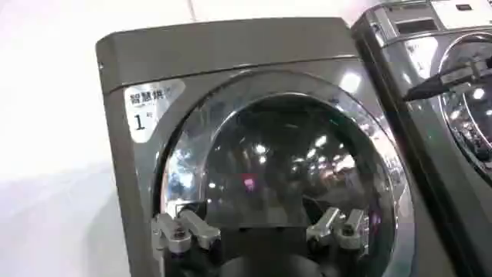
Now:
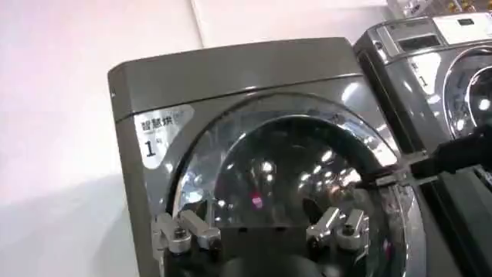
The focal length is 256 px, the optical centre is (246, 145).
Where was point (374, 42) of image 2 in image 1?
[372, 24]
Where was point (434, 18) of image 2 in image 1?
[432, 2]
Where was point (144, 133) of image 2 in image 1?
[134, 106]
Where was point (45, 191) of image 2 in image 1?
[32, 172]
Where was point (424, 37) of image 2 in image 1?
[422, 21]
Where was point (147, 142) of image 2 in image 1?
[137, 116]
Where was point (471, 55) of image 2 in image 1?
[467, 41]
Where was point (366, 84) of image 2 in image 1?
[362, 67]
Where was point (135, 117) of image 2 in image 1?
[124, 89]
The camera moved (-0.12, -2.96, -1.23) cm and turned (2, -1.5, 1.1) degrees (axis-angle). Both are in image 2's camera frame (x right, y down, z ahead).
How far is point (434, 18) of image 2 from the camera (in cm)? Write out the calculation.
In image 1: (432, 2)
Lens distortion: small
Corrected for the turn = (432, 2) rotated by (-2, 1.5, -1.1) degrees = (436, 7)
Shift in y = 7 - 18 = -11 px
Pixels from centre = 7 - 145 = -138 px
Depth = (focal length * move down - pixels from centre * move ahead) / shift = (256 * (-2.96) - (-138) * (-1.23)) / (-11) = (-757.76 - 169.74) / (-11) = -927.5 / (-11) = 84.3 cm
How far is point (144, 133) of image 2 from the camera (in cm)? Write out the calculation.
In image 1: (134, 106)
Lens distortion: small
Corrected for the turn = (134, 106) rotated by (-2, 1.5, -1.1) degrees = (142, 118)
Shift in y = 118 - 133 = -15 px
Pixels from centre = 118 - 145 = -27 px
Depth = (focal length * move down - pixels from centre * move ahead) / shift = (256 * (-2.96) - (-27) * (-1.23)) / (-15) = (-757.76 - 33.21) / (-15) = -790.97 / (-15) = 52.7 cm
